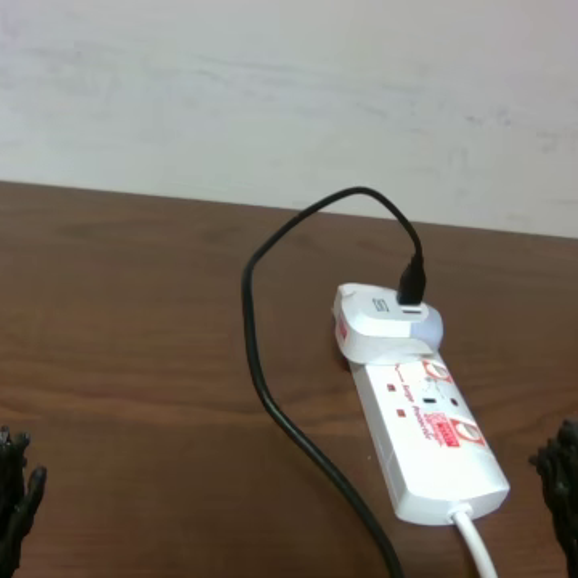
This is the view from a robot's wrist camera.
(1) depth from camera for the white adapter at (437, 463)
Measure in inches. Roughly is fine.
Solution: Roughly 11 inches.
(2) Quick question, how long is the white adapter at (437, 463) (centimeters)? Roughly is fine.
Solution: Roughly 15 centimeters.
